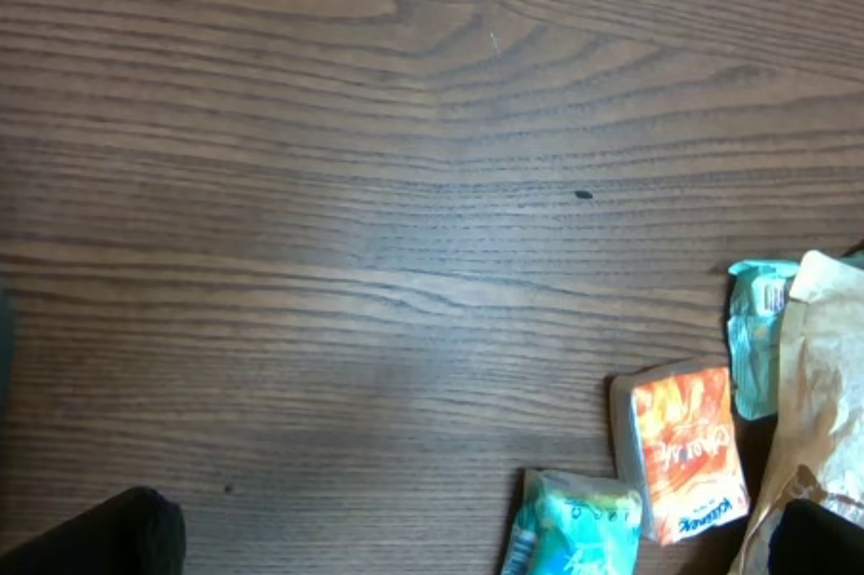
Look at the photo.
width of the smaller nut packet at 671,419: 6 cm
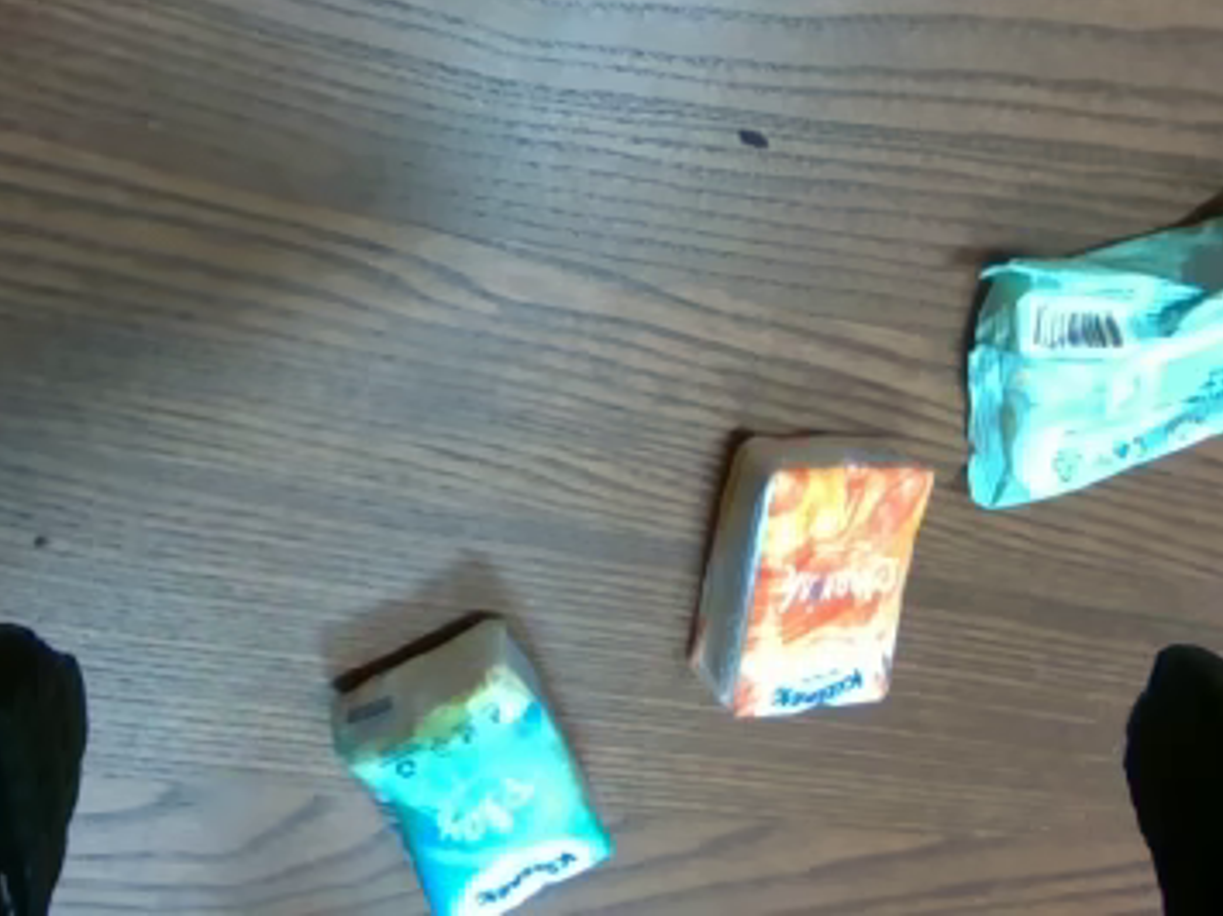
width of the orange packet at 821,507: 5 cm
